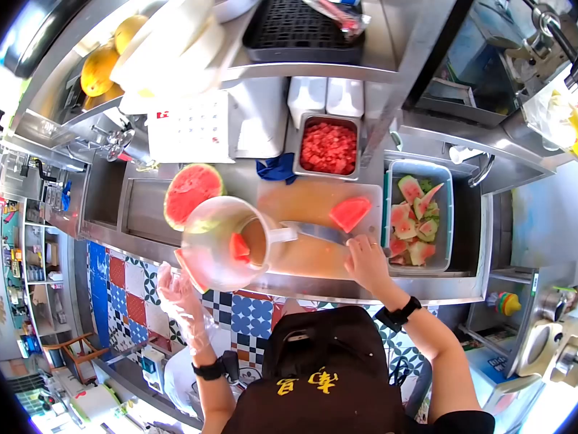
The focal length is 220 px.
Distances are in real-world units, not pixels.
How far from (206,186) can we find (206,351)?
421mm

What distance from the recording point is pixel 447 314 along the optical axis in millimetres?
1236

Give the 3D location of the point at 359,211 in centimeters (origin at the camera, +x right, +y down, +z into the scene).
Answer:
(20.3, -1.4, 61.9)

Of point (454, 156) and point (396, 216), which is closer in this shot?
point (454, 156)

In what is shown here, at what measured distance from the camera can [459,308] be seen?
1.15 metres

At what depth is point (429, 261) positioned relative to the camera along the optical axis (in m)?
0.71

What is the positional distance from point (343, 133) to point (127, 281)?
2.37 meters

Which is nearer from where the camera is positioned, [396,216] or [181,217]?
[181,217]

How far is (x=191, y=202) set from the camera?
0.58 metres

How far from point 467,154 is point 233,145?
678 mm

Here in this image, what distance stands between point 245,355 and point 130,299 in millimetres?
1423

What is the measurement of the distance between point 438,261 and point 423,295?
200.9cm

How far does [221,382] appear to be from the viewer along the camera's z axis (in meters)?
0.34

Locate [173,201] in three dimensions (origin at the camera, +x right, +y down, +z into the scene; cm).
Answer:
(-35.0, -4.4, 60.3)

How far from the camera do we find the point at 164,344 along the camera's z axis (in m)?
1.72

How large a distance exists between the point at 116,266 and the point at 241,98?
243.6 centimetres

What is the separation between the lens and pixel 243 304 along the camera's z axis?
60.09 inches

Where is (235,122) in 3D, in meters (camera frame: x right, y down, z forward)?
(-0.100, -0.172, 0.372)

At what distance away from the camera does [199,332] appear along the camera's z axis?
36.6 centimetres

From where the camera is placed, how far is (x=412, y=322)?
0.35 m
